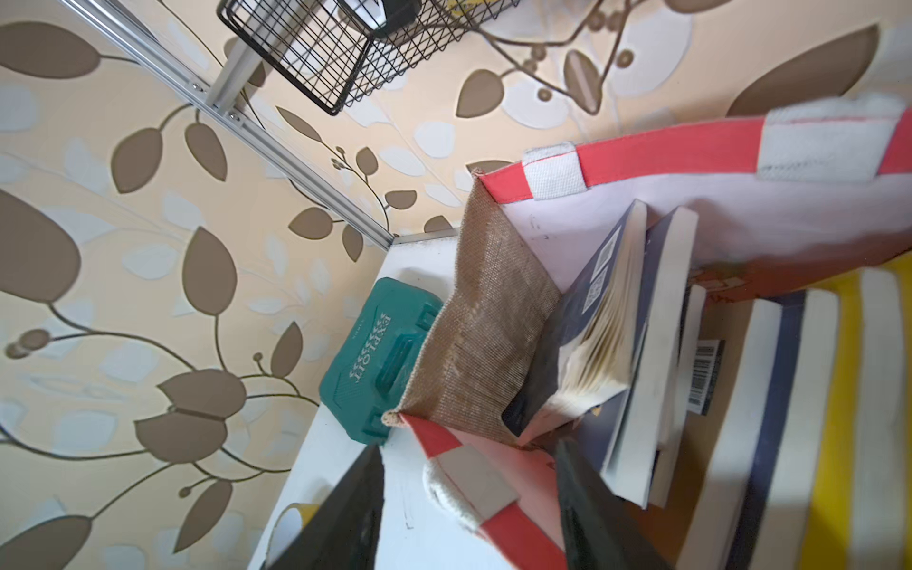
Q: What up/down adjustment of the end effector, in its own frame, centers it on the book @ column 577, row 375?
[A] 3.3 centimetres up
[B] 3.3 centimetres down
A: [B]
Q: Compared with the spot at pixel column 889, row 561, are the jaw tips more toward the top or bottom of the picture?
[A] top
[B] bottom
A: [A]
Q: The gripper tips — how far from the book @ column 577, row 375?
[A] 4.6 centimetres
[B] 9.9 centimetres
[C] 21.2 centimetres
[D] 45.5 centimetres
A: [B]
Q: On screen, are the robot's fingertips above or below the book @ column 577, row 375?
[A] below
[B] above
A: [A]
